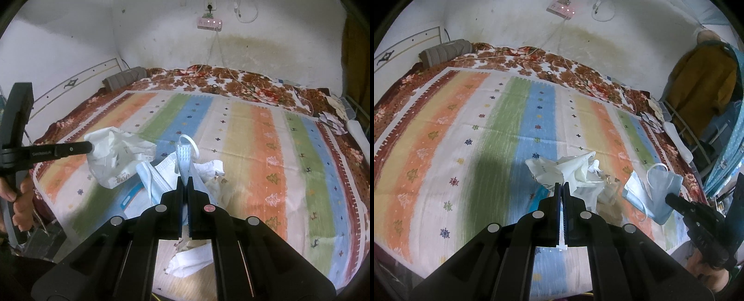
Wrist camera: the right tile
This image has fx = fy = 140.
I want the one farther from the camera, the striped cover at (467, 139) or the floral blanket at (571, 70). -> The floral blanket sits farther back.
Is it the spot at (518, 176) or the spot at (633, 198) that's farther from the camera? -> Looks like the spot at (518, 176).
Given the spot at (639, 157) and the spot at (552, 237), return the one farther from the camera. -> The more distant is the spot at (639, 157).
